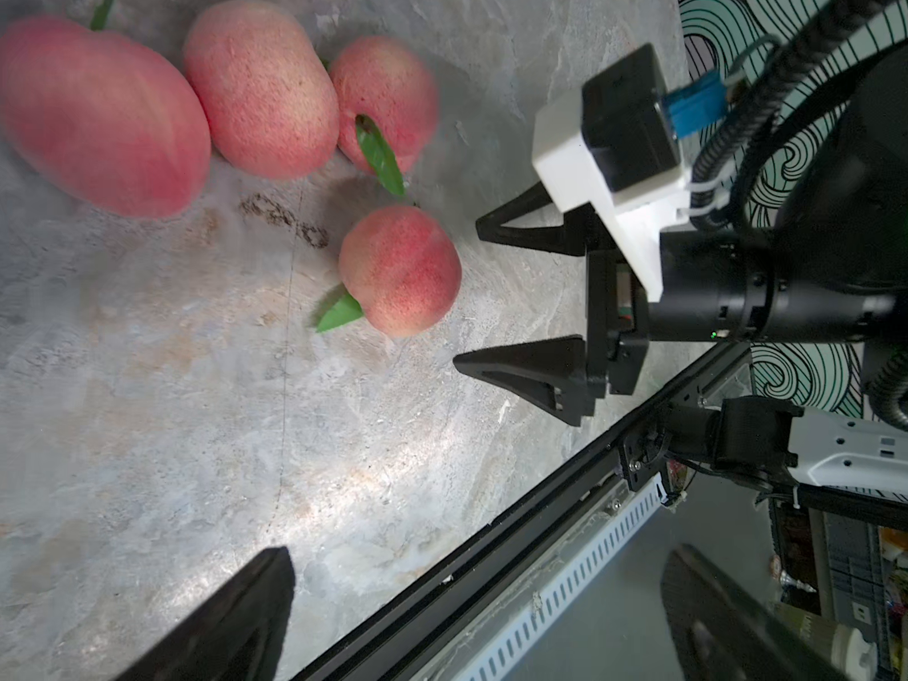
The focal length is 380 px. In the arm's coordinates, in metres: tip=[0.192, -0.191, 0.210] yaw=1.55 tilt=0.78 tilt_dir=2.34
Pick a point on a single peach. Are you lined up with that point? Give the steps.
Single peach: at (399, 270)
Spot straight below the gripper: (303, 437)
Offset right in the picture: about 0.039 m
Offset up in the picture: about 0.101 m
Picture right, in the arm's axes = (cos(yaw), sin(yaw)) = (cos(1.55), sin(1.55)) = (0.021, 1.000)
Picture up, in the arm's axes = (-sin(yaw), cos(yaw)) = (-1.000, 0.021)
Move = offset right * picture right + offset up * picture up = 0.039 * (0.021, 1.000) + 0.101 * (-1.000, 0.021) = (-0.100, 0.041) m
Goal = tip + move = (0.192, -0.191) + (-0.100, 0.041) = (0.092, -0.150) m
Length of the move = sqrt((-0.100)^2 + 0.041^2) = 0.108 m
Lined up (within 0.02 m)? 0.108 >= 0.02, so no
